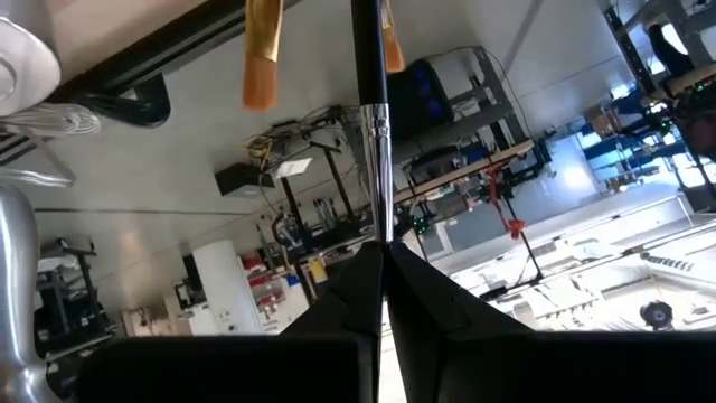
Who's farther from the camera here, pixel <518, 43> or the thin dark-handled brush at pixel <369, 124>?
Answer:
pixel <518, 43>
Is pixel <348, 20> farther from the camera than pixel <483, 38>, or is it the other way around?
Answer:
pixel <483, 38>
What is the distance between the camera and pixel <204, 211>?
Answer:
around 13.3 feet
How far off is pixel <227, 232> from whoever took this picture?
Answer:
around 17.3 feet
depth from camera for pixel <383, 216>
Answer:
around 0.3 feet
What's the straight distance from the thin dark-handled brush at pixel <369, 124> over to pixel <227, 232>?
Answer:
around 18.1 feet
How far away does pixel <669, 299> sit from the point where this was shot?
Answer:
around 13.2 feet
